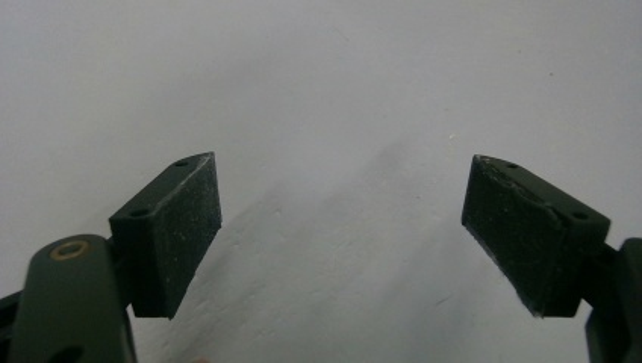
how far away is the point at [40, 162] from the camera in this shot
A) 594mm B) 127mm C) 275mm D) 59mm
B) 127mm

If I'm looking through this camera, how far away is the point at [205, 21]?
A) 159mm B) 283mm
A) 159mm

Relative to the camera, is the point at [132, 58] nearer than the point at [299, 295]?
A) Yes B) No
B) No

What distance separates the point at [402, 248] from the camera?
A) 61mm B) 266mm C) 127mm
C) 127mm

